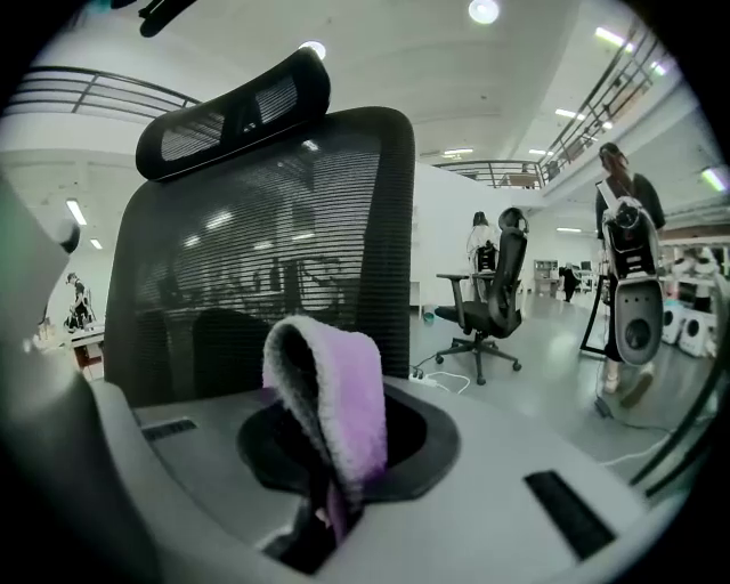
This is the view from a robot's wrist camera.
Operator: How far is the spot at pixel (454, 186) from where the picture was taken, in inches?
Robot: 94.5
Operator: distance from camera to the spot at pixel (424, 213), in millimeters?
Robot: 2578
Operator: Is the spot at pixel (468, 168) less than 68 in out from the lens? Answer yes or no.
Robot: No
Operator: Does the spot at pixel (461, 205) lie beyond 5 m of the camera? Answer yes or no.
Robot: No
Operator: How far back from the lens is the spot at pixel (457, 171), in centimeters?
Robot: 358.8
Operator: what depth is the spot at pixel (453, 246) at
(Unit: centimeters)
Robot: 250.9
